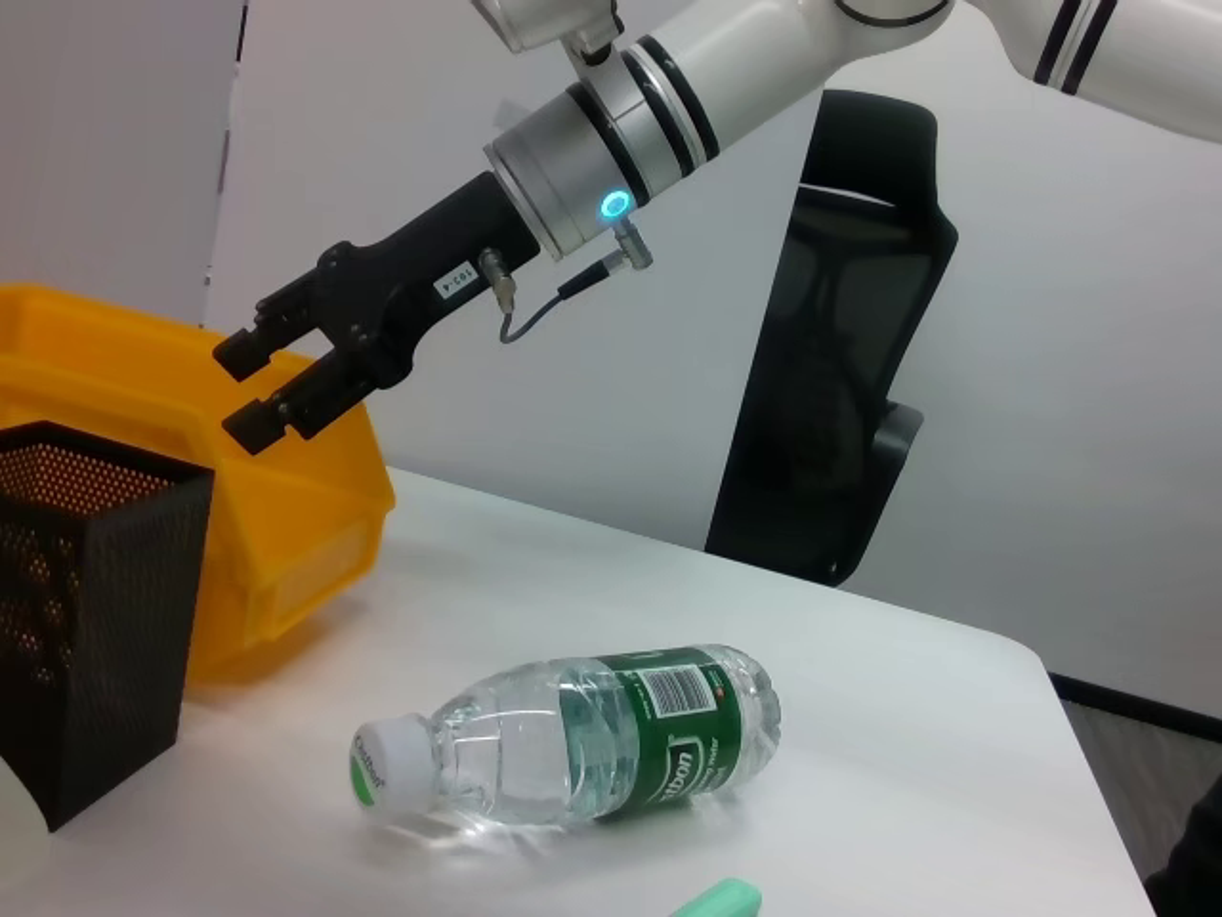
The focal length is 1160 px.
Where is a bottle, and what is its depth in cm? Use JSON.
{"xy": [566, 740], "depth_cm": 41.5}
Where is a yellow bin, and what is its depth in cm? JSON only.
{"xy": [270, 574], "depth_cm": 46.2}
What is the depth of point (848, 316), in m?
2.036
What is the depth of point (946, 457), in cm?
237.2
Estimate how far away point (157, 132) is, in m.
0.740
